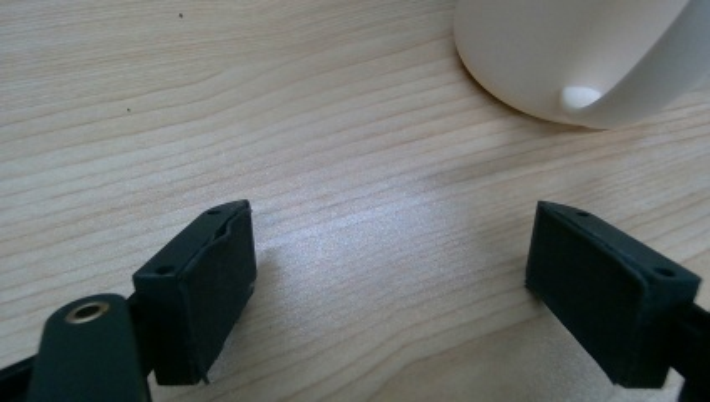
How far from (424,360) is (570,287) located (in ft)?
0.130

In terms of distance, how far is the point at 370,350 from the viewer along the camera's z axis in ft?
0.309

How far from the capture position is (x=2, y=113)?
132 mm

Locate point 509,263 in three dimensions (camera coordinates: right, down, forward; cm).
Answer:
(4.5, 1.8, 10.5)

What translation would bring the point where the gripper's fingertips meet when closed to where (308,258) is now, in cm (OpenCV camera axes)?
(-2.3, 0.9, -0.7)

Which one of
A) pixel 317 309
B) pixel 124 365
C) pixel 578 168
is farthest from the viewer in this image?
pixel 578 168

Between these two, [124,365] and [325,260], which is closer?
[124,365]

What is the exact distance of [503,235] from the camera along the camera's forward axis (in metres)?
0.110

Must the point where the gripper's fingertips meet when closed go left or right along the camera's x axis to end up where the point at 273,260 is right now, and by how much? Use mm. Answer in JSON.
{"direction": "left", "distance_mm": 33}

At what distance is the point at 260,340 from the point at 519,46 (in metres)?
0.114

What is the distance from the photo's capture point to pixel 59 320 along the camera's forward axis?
0.056 m

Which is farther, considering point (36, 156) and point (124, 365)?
point (36, 156)

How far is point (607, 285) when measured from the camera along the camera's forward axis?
6.5cm

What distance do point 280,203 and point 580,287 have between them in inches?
3.24

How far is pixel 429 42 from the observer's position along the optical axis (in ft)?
0.493

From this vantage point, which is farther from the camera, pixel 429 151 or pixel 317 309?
pixel 429 151

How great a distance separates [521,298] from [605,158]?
0.201 ft

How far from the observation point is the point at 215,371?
9.2cm

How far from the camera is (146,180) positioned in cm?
11.8

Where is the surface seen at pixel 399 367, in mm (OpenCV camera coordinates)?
(11, 42, 92)

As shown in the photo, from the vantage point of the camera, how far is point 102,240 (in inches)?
4.27

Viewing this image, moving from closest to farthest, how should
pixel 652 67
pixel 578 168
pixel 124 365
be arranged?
pixel 124 365 < pixel 652 67 < pixel 578 168

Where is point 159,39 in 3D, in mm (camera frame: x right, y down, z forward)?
(-82, -68, 152)

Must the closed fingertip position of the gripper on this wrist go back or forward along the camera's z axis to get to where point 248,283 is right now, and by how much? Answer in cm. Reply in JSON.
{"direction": "back", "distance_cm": 1.9}

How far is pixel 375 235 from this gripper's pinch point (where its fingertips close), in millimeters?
6

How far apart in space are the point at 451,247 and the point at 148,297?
79 mm

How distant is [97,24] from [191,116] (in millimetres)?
74
